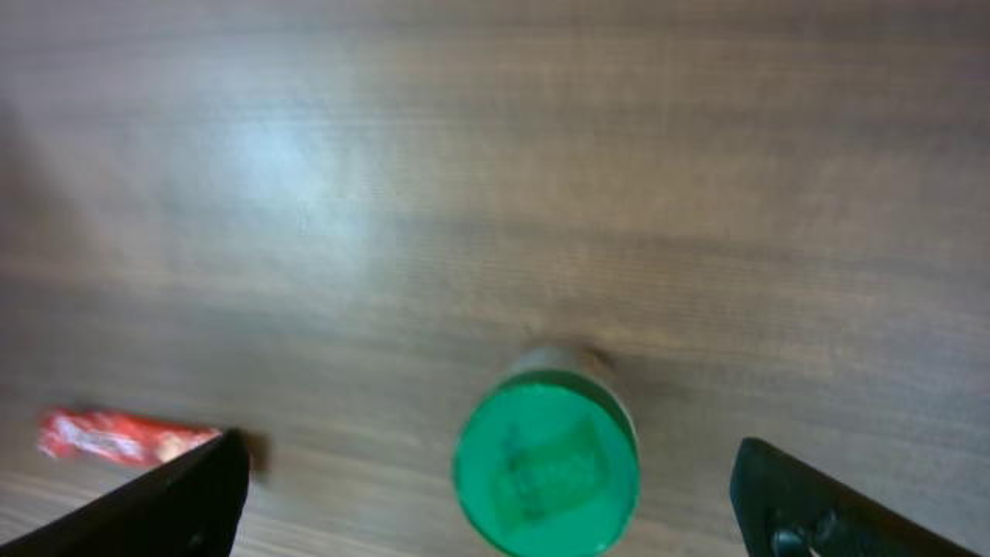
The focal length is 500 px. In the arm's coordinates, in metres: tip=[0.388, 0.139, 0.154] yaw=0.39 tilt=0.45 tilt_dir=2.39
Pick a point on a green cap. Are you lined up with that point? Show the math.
Green cap: pixel (545, 458)
Where the gripper would land: (531, 384)
Error right in the picture ≈ 0.005 m
Error up in the picture ≈ -0.023 m
Picture right, in the arm's axes = (cos(yaw), sin(yaw)) = (cos(0.39), sin(0.39)) = (0.925, 0.380)
Picture up, in the arm's axes = (-sin(yaw), cos(yaw)) = (-0.380, 0.925)
Move = error right × picture right + error up × picture up = 0.005 × (0.925, 0.380) + (-0.023) × (-0.380, 0.925) = (0.013, -0.019) m
Goal = tip + move = (0.388, 0.139) + (0.013, -0.019) = (0.401, 0.120) m
Distance to move = √(0.013² + (-0.019)²) = 0.023 m
Lined up (within 0.02 m)? 0.023 ≥ 0.02, so no
